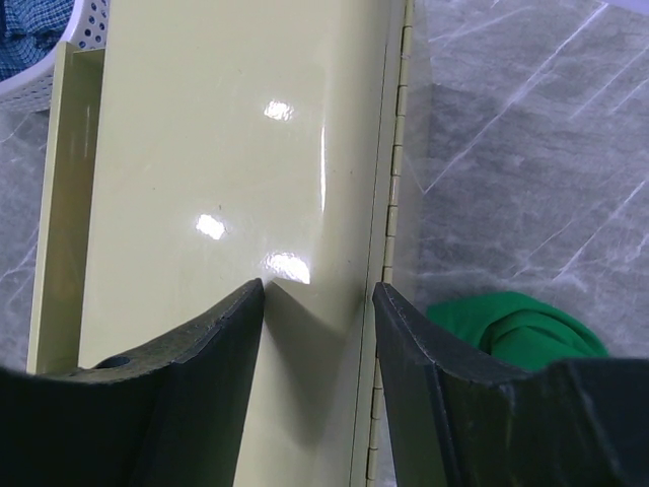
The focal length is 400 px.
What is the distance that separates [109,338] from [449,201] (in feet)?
0.841

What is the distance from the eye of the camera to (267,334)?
0.150 meters

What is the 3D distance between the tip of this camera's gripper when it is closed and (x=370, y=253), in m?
0.024

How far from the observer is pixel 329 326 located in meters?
0.141

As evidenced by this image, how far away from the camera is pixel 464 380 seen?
0.185ft

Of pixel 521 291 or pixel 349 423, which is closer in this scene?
pixel 349 423

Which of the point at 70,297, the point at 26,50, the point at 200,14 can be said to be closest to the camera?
the point at 200,14

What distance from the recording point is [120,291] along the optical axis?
0.613 feet

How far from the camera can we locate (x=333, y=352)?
14.1 centimetres

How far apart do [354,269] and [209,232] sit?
6.4 cm

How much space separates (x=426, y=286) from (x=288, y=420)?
20.7 cm

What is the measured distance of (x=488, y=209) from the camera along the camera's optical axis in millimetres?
316

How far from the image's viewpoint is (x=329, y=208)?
142 millimetres

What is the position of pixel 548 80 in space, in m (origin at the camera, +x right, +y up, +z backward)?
(0.168, 0.125, -0.307)

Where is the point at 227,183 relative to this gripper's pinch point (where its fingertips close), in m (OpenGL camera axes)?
(-0.037, 0.042, -0.012)

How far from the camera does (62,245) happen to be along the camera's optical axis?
0.280m

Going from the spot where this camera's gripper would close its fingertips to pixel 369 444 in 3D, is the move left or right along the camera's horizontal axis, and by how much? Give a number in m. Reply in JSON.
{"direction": "right", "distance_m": 0.020}

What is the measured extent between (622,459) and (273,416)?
5.38 inches

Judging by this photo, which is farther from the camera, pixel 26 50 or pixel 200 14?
pixel 26 50

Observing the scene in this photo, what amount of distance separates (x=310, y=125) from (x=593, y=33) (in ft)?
0.924

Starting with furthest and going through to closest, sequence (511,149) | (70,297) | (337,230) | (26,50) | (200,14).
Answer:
1. (26,50)
2. (511,149)
3. (70,297)
4. (200,14)
5. (337,230)

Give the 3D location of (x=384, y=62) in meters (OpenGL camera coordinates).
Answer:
(0.020, 0.068, -0.151)

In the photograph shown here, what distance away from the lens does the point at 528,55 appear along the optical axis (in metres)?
0.312

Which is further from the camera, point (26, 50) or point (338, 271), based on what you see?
point (26, 50)

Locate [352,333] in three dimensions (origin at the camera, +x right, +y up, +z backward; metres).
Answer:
(0.007, -0.033, -0.144)

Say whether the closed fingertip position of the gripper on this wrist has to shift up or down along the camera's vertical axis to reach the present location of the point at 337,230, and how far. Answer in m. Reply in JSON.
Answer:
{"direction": "up", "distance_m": 0.022}

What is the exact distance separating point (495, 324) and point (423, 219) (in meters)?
0.100
